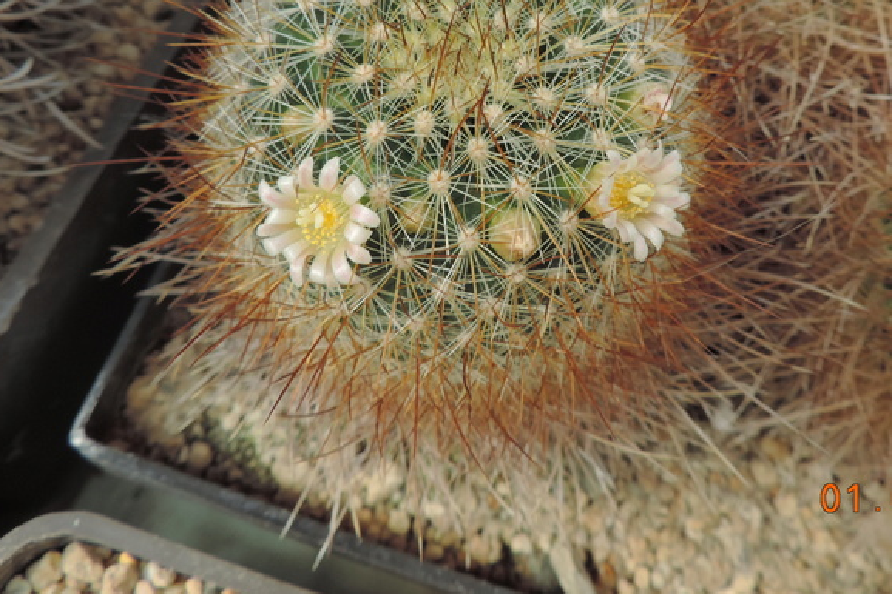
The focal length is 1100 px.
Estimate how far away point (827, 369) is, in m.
0.178
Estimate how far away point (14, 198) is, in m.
0.187
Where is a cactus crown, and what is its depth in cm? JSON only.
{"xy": [443, 135], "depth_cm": 13.1}
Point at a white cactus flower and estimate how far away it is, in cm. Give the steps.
Pixel: (317, 224)
Endpoints: (295, 170), (344, 283)
Size in pixels = √((344 − 295)² + (283 − 170)²) = 123 px
True size ≈ 1.4 cm
Depth = focal length × true size ÷ size in pixels = 1100 × 1.4 ÷ 123 = 12.5 cm
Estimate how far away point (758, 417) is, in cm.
18.6
